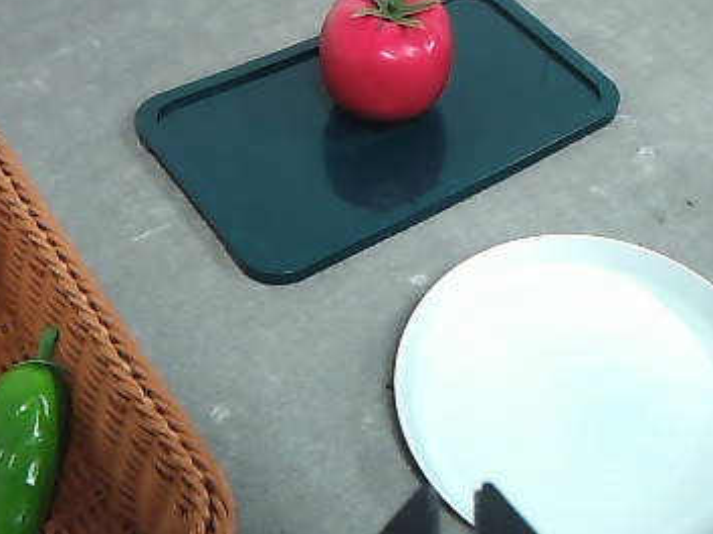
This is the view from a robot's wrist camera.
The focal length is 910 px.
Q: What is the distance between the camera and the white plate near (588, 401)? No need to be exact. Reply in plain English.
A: The depth is 44 centimetres.
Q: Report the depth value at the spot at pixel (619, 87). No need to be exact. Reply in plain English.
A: Close to 59 centimetres.
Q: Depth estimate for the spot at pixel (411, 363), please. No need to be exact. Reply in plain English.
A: Estimated at 44 centimetres.
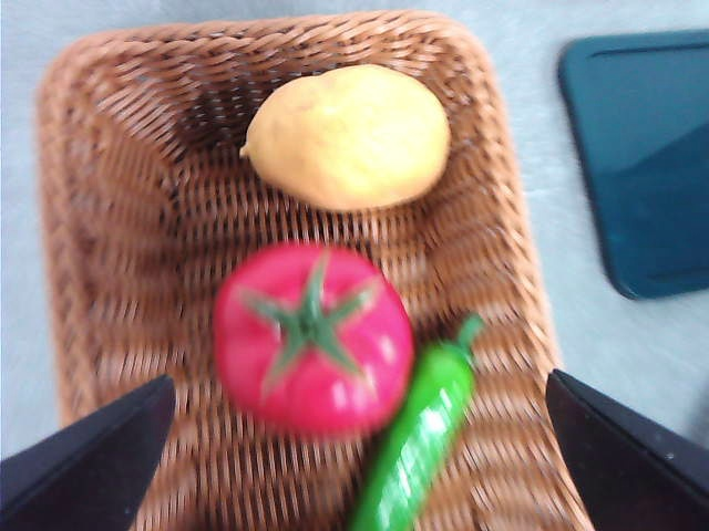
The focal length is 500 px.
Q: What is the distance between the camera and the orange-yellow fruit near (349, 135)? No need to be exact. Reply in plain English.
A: The depth is 21 centimetres.
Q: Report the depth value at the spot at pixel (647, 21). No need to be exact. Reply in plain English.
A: Close to 33 centimetres.
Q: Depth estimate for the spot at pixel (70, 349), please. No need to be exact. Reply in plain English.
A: Estimated at 19 centimetres.
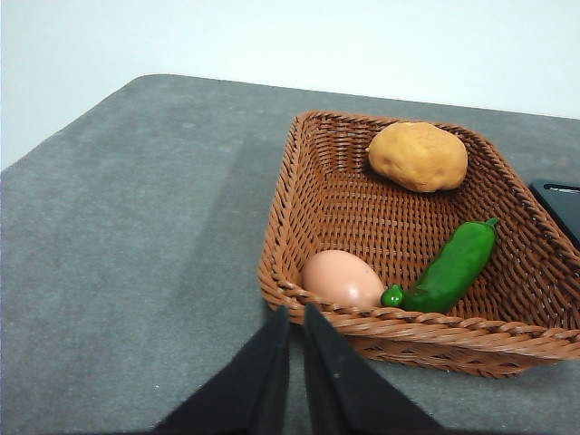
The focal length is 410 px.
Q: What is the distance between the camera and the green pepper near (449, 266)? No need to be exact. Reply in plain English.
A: The depth is 27 centimetres.
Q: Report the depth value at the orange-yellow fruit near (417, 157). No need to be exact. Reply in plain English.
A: Close to 37 centimetres.
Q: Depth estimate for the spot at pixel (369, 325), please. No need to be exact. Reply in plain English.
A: Estimated at 20 centimetres.
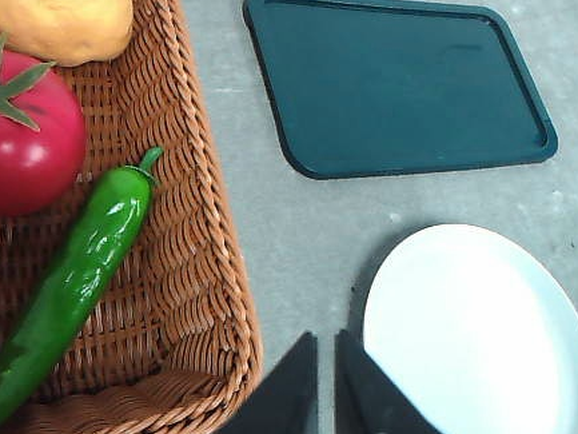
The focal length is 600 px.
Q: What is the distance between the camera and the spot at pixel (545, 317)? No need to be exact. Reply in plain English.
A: The depth is 44 centimetres.
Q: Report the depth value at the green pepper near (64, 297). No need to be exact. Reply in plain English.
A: Close to 29 centimetres.
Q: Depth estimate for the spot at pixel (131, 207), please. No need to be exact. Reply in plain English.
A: Estimated at 31 centimetres.
